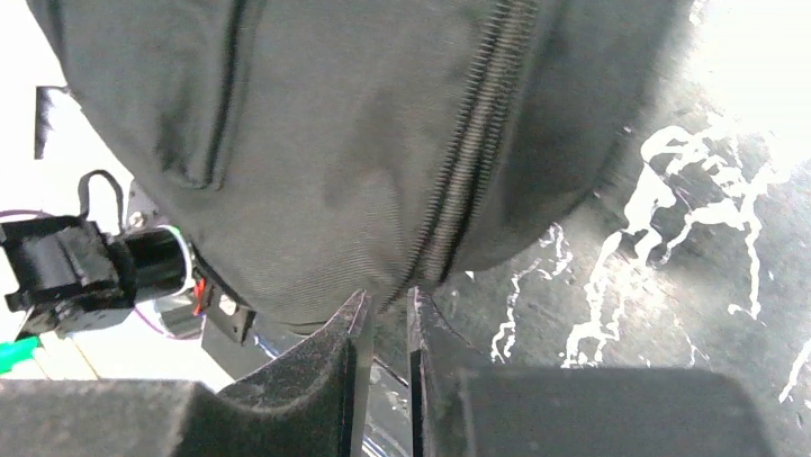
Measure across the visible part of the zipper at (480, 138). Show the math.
Actual size ~ 1.4 cm
Edges: (454, 130), (501, 146)
Size in pixels = sqrt((501 - 454)**2 + (146 - 130)**2) = 50 px
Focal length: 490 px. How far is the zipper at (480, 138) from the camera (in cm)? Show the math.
Depth = focal length * actual size / size in pixels = 490 * 1.4 / 50 = 13.7 cm
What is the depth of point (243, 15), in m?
0.25
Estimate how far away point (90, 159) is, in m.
0.54
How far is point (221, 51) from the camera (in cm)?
25.6
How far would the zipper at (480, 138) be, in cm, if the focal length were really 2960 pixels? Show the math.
Depth = focal length * actual size / size in pixels = 2960 * 1.4 / 50 = 82.9 cm
